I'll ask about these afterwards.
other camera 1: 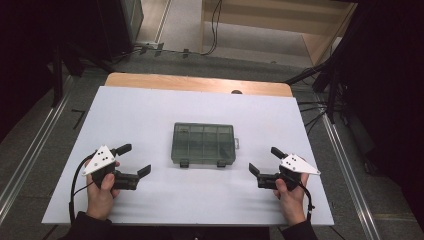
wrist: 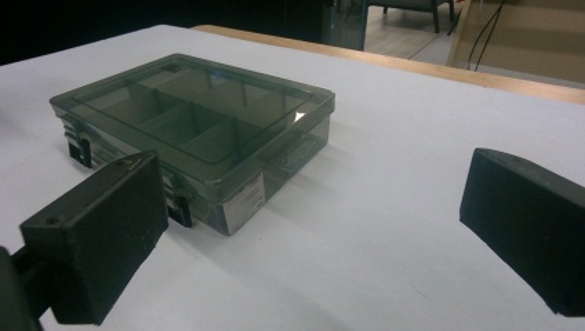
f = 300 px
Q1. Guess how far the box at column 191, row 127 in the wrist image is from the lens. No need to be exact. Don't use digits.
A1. Twenty-one centimetres.

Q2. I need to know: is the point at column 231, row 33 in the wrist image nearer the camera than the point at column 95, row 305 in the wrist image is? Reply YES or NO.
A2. NO.

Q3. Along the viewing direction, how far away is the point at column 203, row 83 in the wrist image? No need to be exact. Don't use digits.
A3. Twenty-eight centimetres.

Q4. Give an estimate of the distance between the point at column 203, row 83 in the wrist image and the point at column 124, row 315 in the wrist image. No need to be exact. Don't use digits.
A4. Twenty centimetres.

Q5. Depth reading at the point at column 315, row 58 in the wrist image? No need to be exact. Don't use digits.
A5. Forty-three centimetres.

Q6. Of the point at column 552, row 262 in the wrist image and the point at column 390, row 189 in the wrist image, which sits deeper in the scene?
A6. The point at column 390, row 189 in the wrist image.

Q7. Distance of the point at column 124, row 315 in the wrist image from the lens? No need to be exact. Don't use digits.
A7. Fifteen centimetres.

